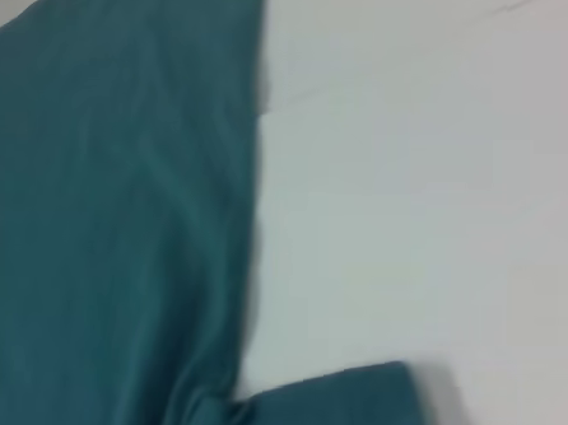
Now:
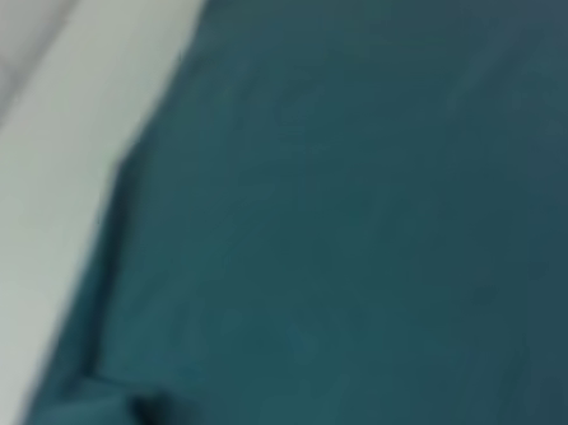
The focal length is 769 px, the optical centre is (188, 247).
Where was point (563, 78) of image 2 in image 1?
[9, 171]
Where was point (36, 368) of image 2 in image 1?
out of view
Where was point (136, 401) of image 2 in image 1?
out of view
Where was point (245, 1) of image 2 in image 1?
out of view
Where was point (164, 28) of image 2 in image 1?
out of view
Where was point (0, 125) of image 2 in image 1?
out of view
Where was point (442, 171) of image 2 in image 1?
out of view
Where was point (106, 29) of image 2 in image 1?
out of view
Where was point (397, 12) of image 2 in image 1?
out of view
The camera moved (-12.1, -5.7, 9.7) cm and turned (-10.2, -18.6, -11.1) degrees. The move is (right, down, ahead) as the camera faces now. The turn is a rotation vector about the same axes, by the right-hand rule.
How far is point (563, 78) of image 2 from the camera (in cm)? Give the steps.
In image 1: (9, 171)
Lens distortion: small
Corrected for the turn = (9, 171) rotated by (10.2, 18.6, 11.1) degrees = (291, 22)
Disparity in x = 291 - 563 = -272 px
Pixels from centre = 291 - 188 = 103 px
Depth = (focal length × move right - pixels from centre × move ahead) / disparity = (769 × (-12.1) - 103 × 9.7) / (-272) = (-9304.9 - 999.1) / (-272) = -10304 / (-272) = 37.9 cm
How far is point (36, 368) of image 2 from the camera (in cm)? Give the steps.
In image 1: out of view, so can't triangulate
Depth by eye ≈ 53.5 cm
